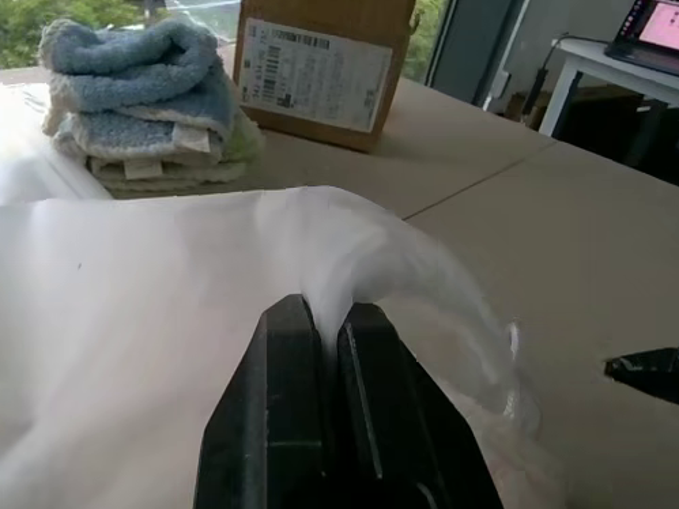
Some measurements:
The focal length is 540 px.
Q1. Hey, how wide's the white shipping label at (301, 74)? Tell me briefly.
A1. About 0.069 m across.

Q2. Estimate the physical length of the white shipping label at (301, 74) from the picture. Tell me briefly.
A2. Estimated 0.121 m.

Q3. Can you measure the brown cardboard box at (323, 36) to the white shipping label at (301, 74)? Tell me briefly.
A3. About 0.035 m, straight-line.

